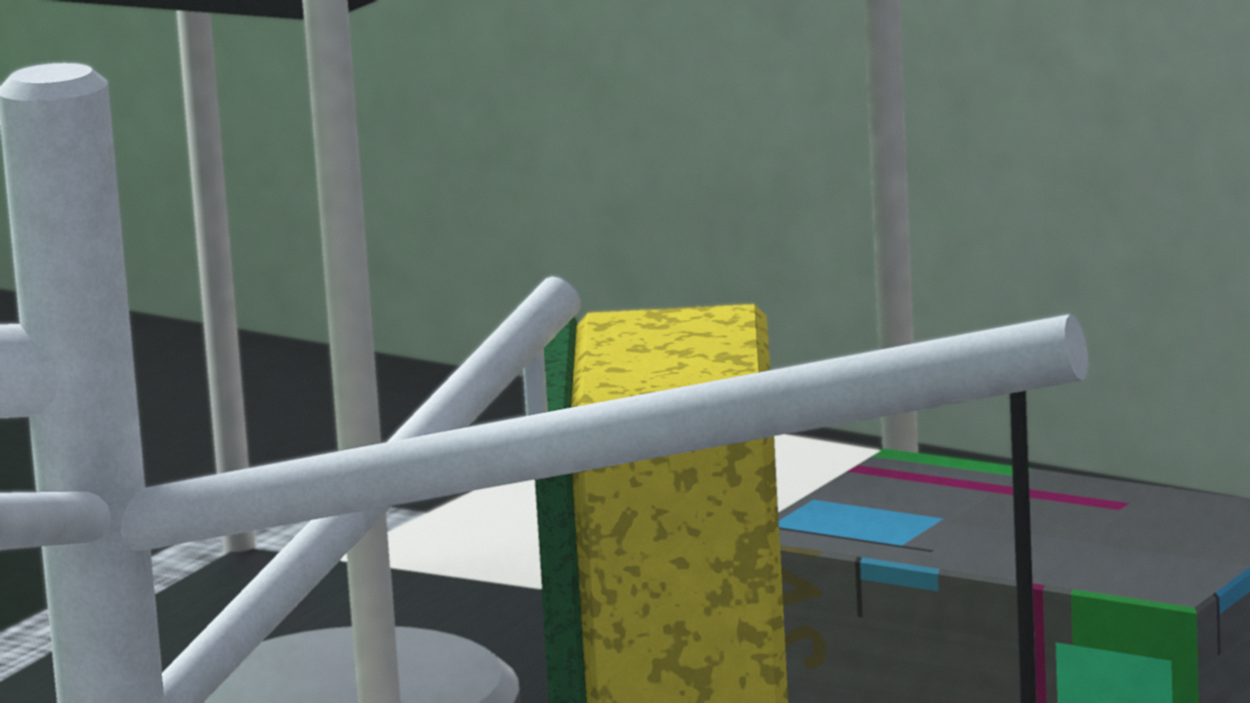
<question>the depth at the surface at (x=526, y=563)? Use a full sentence.</question>
<answer>The distance from the camera to the surface at (x=526, y=563) comes out to 1.37 metres.</answer>
<question>Has the surface at (x=196, y=468) got more than 8 metres of space between it and the camera?</question>
<answer>No.</answer>
<question>Tell me: the surface at (x=892, y=526) or the surface at (x=745, y=194), which is nearer the camera? Answer in a sentence.</question>
<answer>Looking at the surface at (x=892, y=526) and the surface at (x=745, y=194), the camera sits closer to the surface at (x=892, y=526).</answer>
<question>quick q: the surface at (x=427, y=392) under 10 metres from the cam?</question>
<answer>Yes.</answer>
<question>How far off is the surface at (x=1019, y=76) from whoever took this picture? Answer in a sentence.</question>
<answer>The camera sees the surface at (x=1019, y=76) at a depth of 3.91 metres.</answer>
<question>How far away does the surface at (x=900, y=501) sit from the point where this was shot? Answer in a sentence.</question>
<answer>From the lens, the surface at (x=900, y=501) is about 0.93 metres away.</answer>
